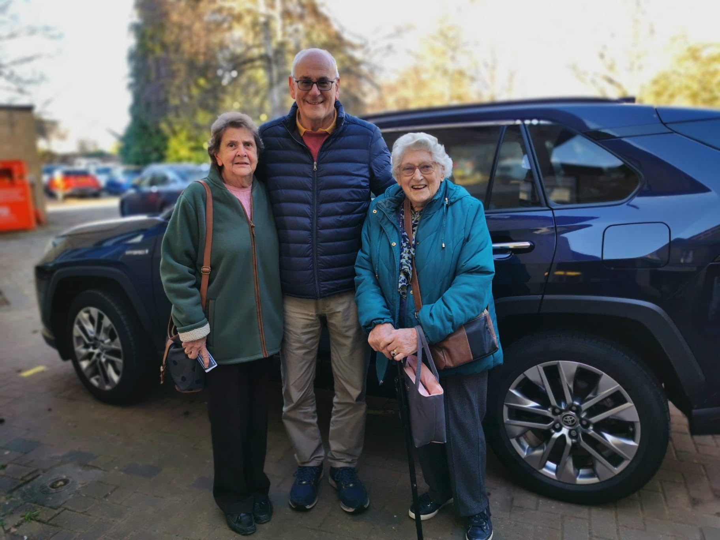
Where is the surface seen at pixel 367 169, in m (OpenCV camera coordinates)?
(0.03, -0.45, 2.44)

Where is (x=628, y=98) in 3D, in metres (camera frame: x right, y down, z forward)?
(1.47, -0.94, 2.96)

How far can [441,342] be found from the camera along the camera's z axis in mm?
2078

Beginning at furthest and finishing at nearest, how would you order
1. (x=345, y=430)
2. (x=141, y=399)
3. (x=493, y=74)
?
(x=493, y=74) → (x=141, y=399) → (x=345, y=430)

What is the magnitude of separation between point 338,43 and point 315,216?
56.9ft

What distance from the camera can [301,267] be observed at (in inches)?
94.0

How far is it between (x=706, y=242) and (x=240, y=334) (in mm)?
1972

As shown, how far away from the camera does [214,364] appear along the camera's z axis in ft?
7.51

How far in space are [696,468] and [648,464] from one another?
704 millimetres

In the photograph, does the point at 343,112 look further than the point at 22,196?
No

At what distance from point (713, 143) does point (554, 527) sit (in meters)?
1.82

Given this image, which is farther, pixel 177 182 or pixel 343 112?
pixel 177 182

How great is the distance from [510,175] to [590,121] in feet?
3.77

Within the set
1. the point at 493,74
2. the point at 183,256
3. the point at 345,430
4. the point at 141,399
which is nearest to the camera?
the point at 183,256

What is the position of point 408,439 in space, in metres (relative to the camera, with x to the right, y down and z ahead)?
(0.20, 0.69, 2.21)

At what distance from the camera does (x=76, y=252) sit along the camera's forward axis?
11.7ft

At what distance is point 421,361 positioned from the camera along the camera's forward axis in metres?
2.10

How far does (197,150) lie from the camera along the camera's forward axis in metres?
30.8

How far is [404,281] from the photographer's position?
2.16m

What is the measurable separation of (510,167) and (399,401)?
337cm

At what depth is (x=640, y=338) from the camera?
2.45 m

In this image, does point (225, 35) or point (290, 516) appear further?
point (225, 35)

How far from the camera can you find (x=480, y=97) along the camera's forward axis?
78.0 feet
